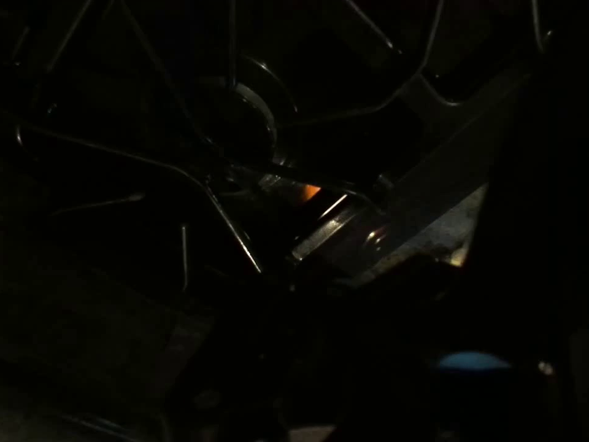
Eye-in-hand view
the spot at [30, 186] or the spot at [400, 27] in front ... The spot at [400, 27]
the spot at [148, 131] or the spot at [29, 250] in front ... The spot at [148, 131]
the spot at [474, 99] or the spot at [137, 369] in front ... The spot at [474, 99]
range to the spot at [61, 384] ... 29.8 cm
real distance the spot at [30, 186] to the spot at [61, 384] ... 15.8 cm
